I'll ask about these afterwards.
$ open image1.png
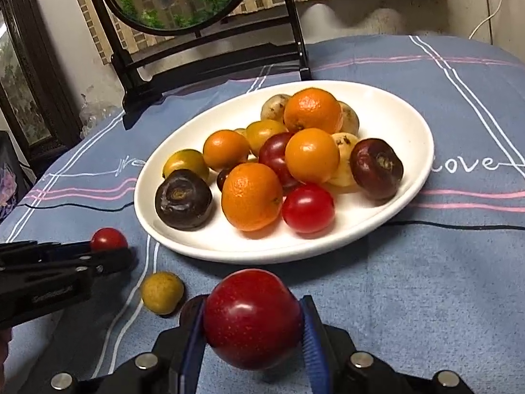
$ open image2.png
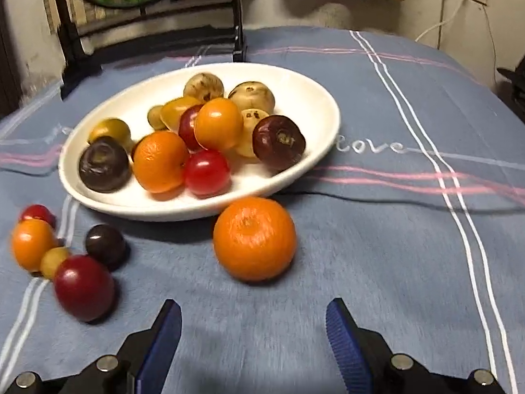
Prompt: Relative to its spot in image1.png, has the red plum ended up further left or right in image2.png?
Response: left

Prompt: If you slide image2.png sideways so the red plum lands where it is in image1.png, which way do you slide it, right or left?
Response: right

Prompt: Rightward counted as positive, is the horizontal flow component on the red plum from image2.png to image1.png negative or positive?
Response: positive

